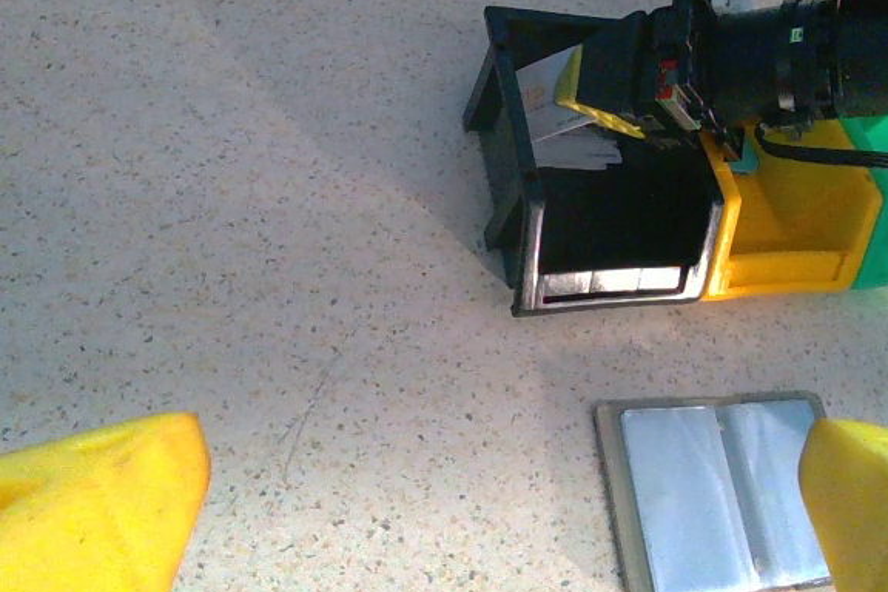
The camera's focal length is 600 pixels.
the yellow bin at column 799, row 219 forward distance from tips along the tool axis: 13 in
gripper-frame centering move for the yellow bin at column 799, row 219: Right 8 in, then down 5 in
